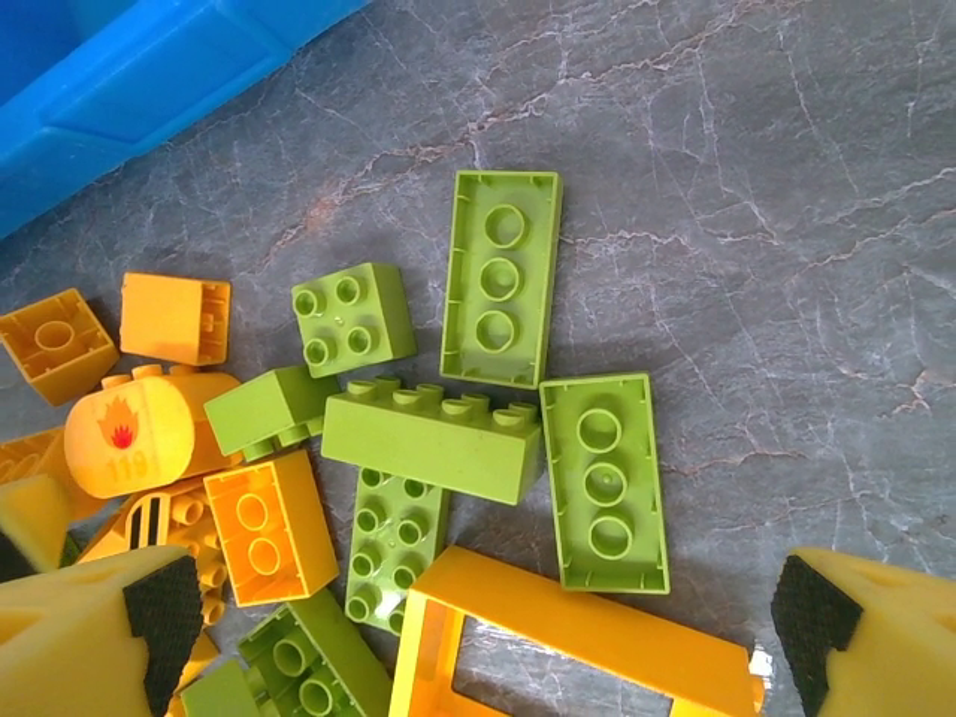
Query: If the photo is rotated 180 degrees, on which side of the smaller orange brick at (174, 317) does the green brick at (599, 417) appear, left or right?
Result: left
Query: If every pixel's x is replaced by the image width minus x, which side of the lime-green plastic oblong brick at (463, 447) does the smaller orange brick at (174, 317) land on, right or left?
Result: right
